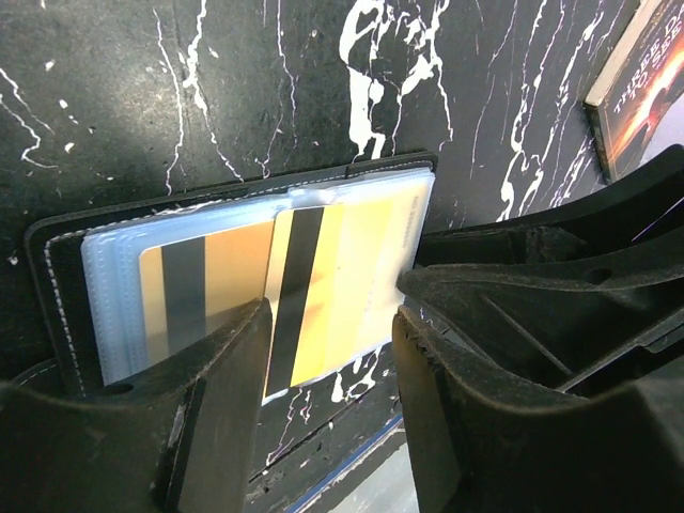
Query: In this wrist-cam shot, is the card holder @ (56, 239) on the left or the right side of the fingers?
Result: Left, judging by the image.
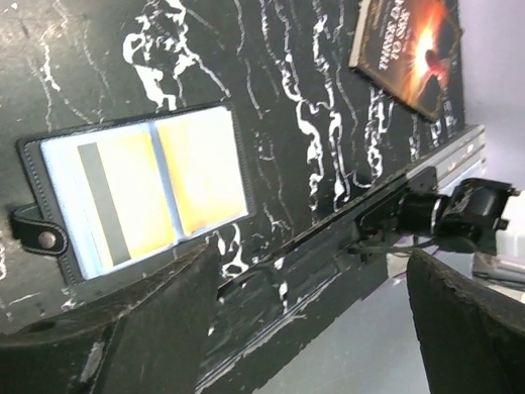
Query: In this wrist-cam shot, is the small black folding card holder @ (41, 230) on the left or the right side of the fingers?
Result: Left, judging by the image.
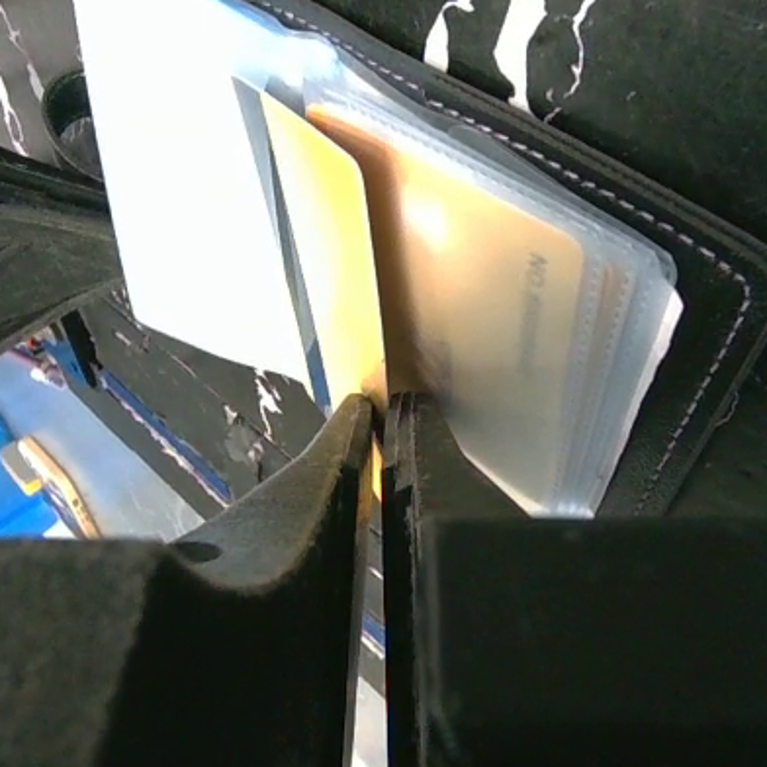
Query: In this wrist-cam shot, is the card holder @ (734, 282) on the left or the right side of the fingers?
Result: Right, judging by the image.
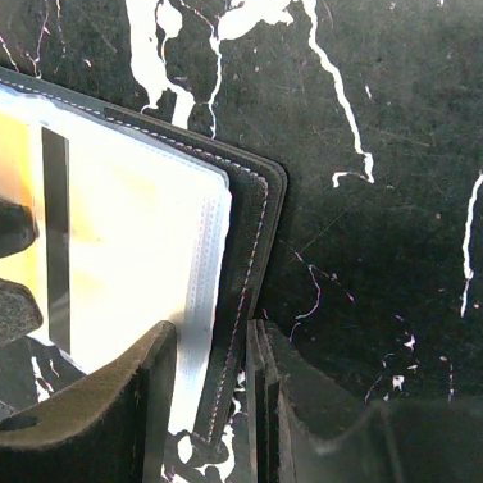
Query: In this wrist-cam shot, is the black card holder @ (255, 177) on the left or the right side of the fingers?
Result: Right, judging by the image.
